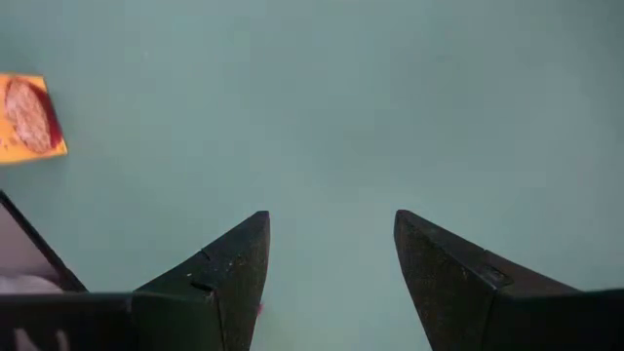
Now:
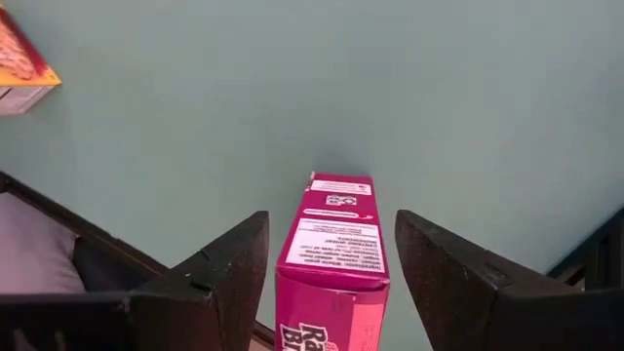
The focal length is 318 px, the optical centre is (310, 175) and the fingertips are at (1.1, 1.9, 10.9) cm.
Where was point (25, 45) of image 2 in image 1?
[52, 122]
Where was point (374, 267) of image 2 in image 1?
out of view
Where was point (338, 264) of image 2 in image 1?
out of view
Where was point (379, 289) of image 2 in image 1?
out of view
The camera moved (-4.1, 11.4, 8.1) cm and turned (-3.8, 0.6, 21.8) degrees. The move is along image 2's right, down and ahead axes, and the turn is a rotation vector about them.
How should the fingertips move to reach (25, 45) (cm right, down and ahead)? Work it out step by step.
In image 1: (52, 122)
Lens distortion: small
With the camera's turn undone = (52, 122) rotated by (3.8, -0.6, -21.8) degrees = (40, 202)
Disparity in y = 202 - 45 = 157 px
Pixels from centre = 202 - 175 = 27 px
Depth = (focal length * move down - pixels from centre * move ahead) / disparity = (318 * 11.4 - 27 * 8.1) / 157 = (3625.2 - 218.7) / 157 = 3406.5 / 157 = 21.7 cm
Right of the camera: about -19.7 cm
Down from the camera: about -9.0 cm
From the fingertips = (right, down, depth) - fingertips = (-19.7, -9.0, 21.7) - (1.1, 1.9, 10.9) = (-20.8, -10.9, 10.8) cm
Between the fingers? no
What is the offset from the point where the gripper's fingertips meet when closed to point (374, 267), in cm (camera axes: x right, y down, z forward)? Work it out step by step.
In image 1: out of view, so can't triangulate
Depth: about 11.9 cm
Right of the camera = (x - centre x) * depth / focal length = (374 - 310) * 11.9 / 318 = 2.4 cm
Down from the camera = (y - centre y) * depth / focal length = (267 - 175) * 11.9 / 318 = 3.4 cm
From the fingertips = (right, down, depth) - fingertips = (2.4, 3.4, 11.9) - (1.1, 1.9, 10.9) = (1.3, 1.5, 1.0) cm
Between the fingers? no
